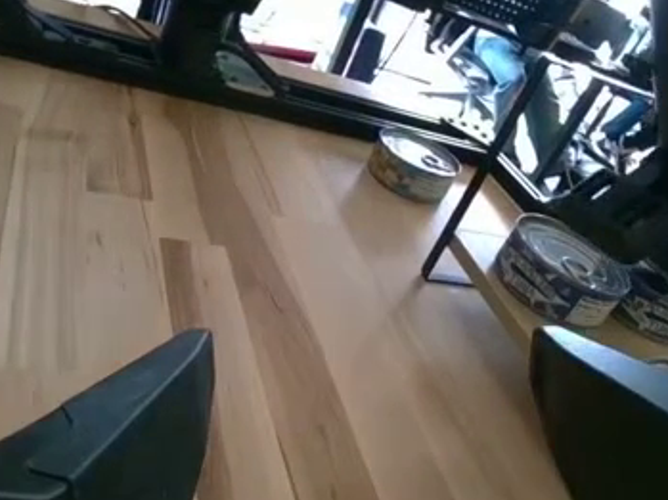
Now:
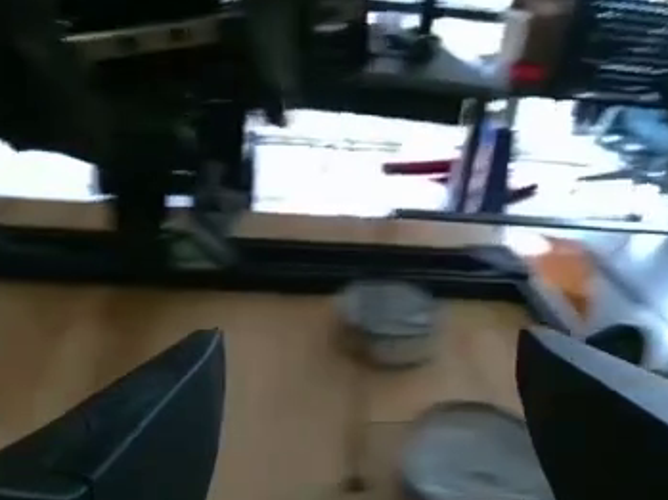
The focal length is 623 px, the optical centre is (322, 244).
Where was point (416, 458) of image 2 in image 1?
[533, 241]
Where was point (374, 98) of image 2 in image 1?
out of view
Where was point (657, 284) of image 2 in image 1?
hidden
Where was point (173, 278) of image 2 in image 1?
[223, 96]
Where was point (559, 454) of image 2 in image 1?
on the gripper
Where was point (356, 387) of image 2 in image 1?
[402, 211]
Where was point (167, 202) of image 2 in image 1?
[228, 19]
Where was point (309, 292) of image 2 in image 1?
[334, 131]
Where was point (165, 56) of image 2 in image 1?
moved
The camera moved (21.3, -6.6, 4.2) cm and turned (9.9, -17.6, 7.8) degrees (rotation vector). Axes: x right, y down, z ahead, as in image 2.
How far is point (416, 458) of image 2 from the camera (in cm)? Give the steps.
In image 1: (533, 241)
Lens distortion: small
With the camera's turn undone = (533, 241) rotated by (-9.9, 17.6, -7.8) degrees = (789, 310)
Disparity in x = 789 - 416 = 373 px
Pixels from centre = 789 - 322 = 467 px
Depth = (focal length * move right - pixels from centre * move ahead) / disparity = (623 * 21.3 - 467 * 4.2) / 373 = (13269.9 - 1961.4) / 373 = 11308.5 / 373 = 30.3 cm
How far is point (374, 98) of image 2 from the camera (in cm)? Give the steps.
In image 1: out of view, so can't triangulate
Estimated depth ~ 86.9 cm
